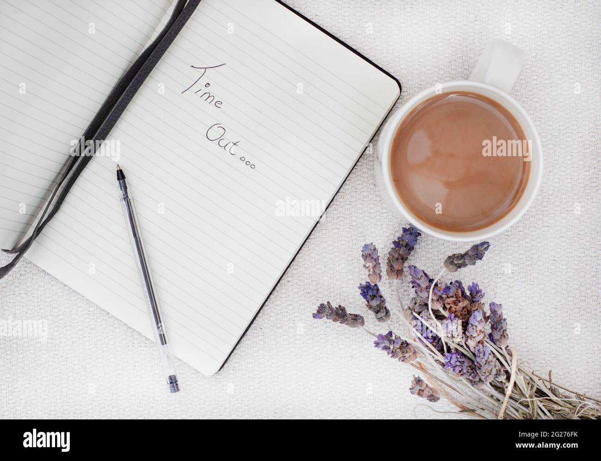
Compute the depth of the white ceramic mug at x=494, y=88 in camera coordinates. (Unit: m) 0.29 meters, roughly.
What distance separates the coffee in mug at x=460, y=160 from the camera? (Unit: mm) Roughly 318 millimeters.
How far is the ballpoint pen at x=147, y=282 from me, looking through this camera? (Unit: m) It's 0.36 meters away.
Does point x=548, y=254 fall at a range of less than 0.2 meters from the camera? no
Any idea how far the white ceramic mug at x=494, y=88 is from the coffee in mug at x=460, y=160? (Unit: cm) Looks like 4 centimeters.
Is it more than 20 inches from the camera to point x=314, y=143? no
